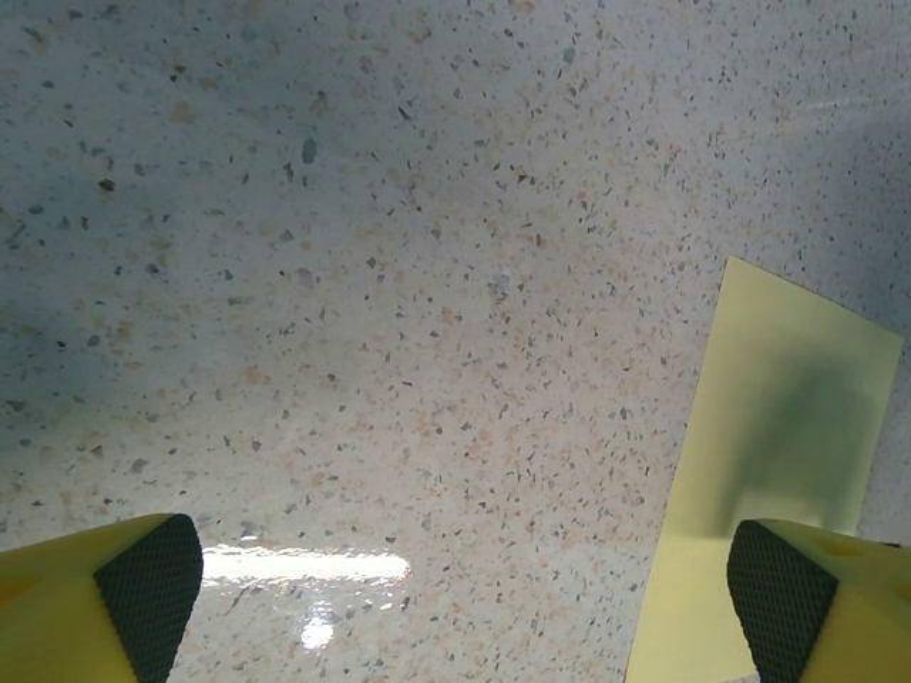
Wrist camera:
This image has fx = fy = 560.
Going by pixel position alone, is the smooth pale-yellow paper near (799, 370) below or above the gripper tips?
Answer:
Above
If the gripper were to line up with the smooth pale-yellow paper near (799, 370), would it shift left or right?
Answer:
Right
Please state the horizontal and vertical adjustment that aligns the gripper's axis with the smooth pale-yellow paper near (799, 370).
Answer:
15.6 cm right / 5.6 cm down
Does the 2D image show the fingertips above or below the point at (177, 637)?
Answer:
Above
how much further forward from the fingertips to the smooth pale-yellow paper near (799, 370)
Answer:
15.7 cm
